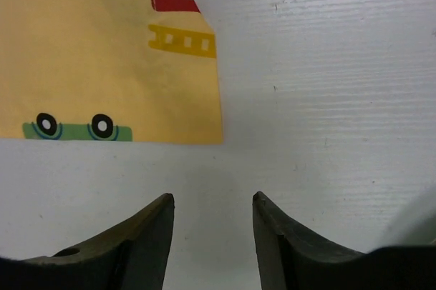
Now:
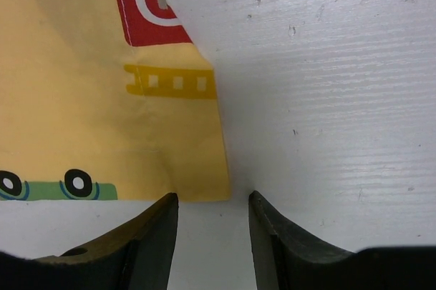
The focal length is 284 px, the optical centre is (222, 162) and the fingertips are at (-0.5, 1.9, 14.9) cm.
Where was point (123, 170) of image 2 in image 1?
[139, 115]
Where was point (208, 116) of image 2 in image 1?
[208, 71]
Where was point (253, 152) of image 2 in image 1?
[242, 103]
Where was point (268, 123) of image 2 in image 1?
[255, 79]
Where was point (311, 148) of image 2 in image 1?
[288, 102]
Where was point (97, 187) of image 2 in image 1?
[116, 129]
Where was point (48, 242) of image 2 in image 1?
[71, 181]
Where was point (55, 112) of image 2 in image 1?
[91, 64]
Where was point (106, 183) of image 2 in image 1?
[124, 126]
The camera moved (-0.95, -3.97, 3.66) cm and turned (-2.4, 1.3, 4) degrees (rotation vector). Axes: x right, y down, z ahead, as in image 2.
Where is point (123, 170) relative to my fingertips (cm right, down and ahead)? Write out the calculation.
Same point in image 1: (139, 115)
Lens distortion: small
With the camera's turn undone = (139, 115) rotated by (2.4, -1.3, -4) degrees = (128, 109)
Parallax in y = 109 − 170 = -61 px
Pixels from centre = 109 − 162 = -53 px
Depth = (focal length × move down − pixels from centre × move ahead) / parallax = (284 × (-3.97) − (-53) × 3.66) / (-61) = (-1127.48 − (-193.98)) / (-61) = -933.5 / (-61) = 15.3 cm
Right of the camera = (x − centre x) × depth / focal length = (123 − 222) × 15.3 / 284 = -5.3 cm
Down from the camera = (y − centre y) × depth / focal length = (170 − 162) × 15.3 / 284 = 0.4 cm
Offset = (right, down, depth) − fingertips = (-5.3, 0.4, 15.3) − (-0.5, 1.9, 14.9) = (-4.8, -1.5, 0.4) cm
Would the fingertips close on that exact spot? maybe
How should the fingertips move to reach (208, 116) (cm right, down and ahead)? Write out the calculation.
Same point in image 1: (208, 71)
Lens distortion: small
With the camera's turn undone = (208, 71) rotated by (2.4, -1.3, -4) degrees = (194, 59)
Parallax in y = 59 − 116 = -57 px
Pixels from centre = 59 − 162 = -103 px
Depth = (focal length × move down − pixels from centre × move ahead) / parallax = (284 × (-3.97) − (-103) × 3.66) / (-57) = (-1127.48 − (-376.98)) / (-57) = -750.5 / (-57) = 13.2 cm
Right of the camera = (x − centre x) × depth / focal length = (208 − 222) × 13.2 / 284 = -0.7 cm
Down from the camera = (y − centre y) × depth / focal length = (116 − 162) × 13.2 / 284 = -2.1 cm
Offset = (right, down, depth) − fingertips = (-0.7, -2.1, 13.2) − (-0.5, 1.9, 14.9) = (-0.2, -4.0, -1.7) cm
Would the fingertips close on that exact spot? no
